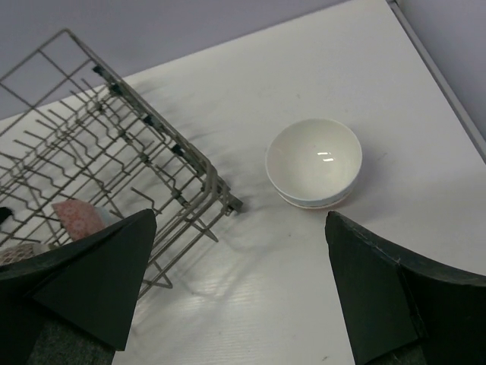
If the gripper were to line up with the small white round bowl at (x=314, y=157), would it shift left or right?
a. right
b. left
a.
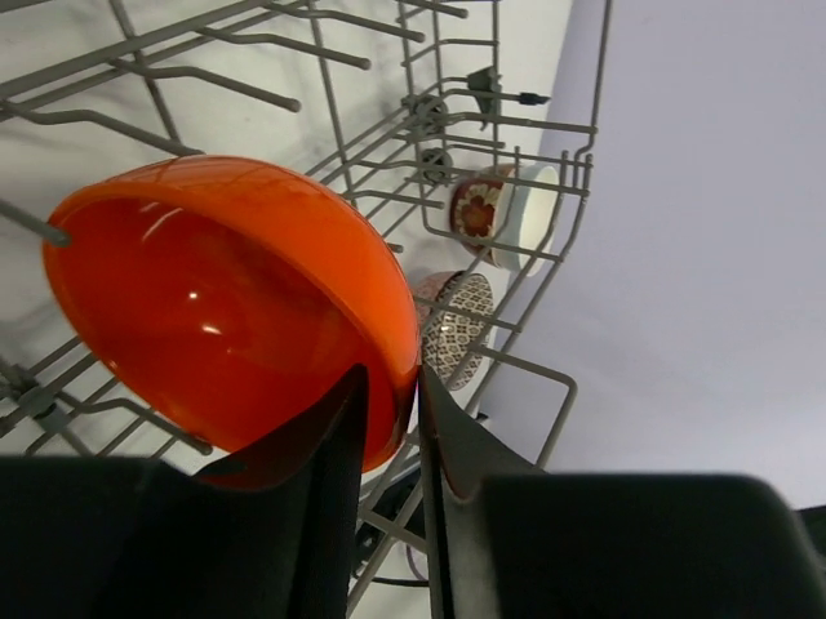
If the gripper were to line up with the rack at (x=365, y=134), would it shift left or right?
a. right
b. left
b.
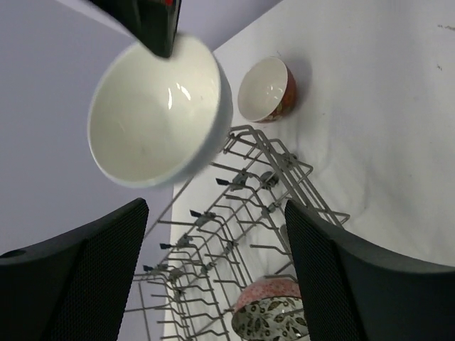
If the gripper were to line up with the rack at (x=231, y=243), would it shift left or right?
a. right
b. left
a.
